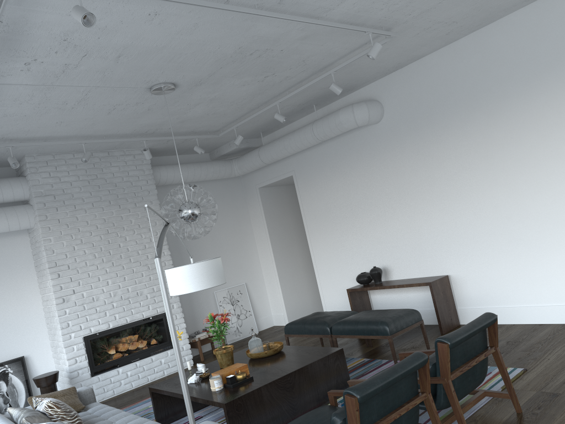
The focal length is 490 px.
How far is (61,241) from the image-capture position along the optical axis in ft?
20.3

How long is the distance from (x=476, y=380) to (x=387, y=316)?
1837 mm

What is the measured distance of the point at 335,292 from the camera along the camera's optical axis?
7481 millimetres

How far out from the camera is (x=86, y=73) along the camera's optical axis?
4.15 metres

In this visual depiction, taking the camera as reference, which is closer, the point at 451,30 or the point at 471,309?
the point at 451,30

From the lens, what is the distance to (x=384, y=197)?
6540 millimetres

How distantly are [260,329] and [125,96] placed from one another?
5005 millimetres

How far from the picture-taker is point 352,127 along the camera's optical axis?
6.40m

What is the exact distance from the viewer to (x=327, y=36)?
452 centimetres

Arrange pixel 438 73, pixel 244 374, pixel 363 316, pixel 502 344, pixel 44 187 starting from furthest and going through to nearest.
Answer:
pixel 44 187, pixel 438 73, pixel 363 316, pixel 502 344, pixel 244 374

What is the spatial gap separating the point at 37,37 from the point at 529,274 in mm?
5078

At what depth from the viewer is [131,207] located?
686cm

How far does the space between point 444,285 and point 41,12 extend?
16.1 ft

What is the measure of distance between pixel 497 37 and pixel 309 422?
4.31 metres

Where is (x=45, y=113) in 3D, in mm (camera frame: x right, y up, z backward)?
(-2350, 977, -4853)

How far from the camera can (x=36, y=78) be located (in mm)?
4021

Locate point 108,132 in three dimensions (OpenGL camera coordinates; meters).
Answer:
(-2.12, 0.97, -5.99)

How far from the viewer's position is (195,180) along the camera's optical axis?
784 cm

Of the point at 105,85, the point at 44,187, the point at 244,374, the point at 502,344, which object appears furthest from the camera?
the point at 44,187

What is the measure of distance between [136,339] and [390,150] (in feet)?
13.8

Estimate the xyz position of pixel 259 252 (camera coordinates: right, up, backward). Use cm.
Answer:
(-41, -72, -880)

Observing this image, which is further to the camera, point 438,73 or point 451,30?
point 438,73

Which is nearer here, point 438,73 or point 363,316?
point 363,316
